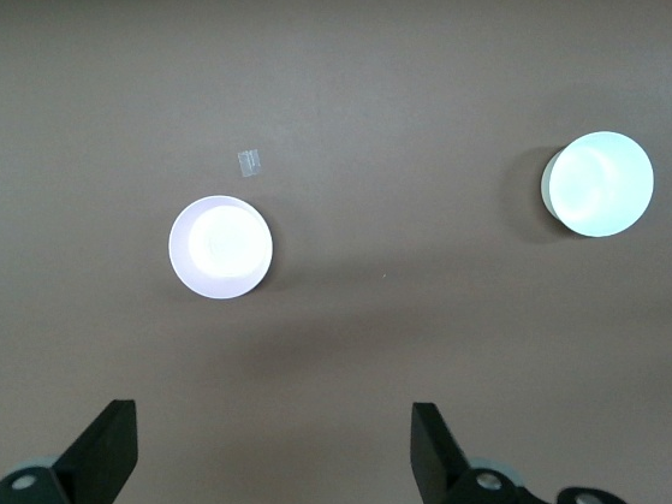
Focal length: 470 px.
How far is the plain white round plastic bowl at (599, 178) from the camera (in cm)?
51.7
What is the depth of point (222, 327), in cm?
59.0
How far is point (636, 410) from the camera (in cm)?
59.2
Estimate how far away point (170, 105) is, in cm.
55.6
